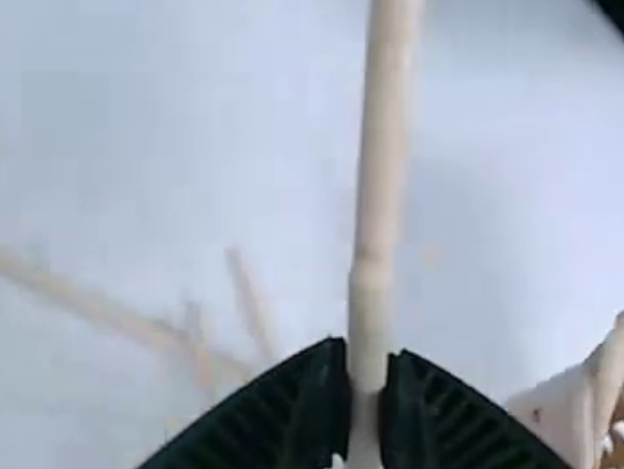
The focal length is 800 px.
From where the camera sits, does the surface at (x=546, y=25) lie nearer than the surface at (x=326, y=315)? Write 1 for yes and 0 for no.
0
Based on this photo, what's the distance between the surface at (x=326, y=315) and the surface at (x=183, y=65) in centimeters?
My estimate is 12.7 cm.
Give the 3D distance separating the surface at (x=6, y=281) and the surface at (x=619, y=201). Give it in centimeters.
I'd say 27.9 cm.
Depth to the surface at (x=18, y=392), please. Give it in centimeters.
30.7 cm or so.
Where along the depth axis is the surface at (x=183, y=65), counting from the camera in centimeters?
The surface at (x=183, y=65) sits about 36.7 cm away.
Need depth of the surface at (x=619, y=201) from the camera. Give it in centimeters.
I'd estimate 39.0 cm.
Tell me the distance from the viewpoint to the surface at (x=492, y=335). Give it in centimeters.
Depth: 35.3 cm.
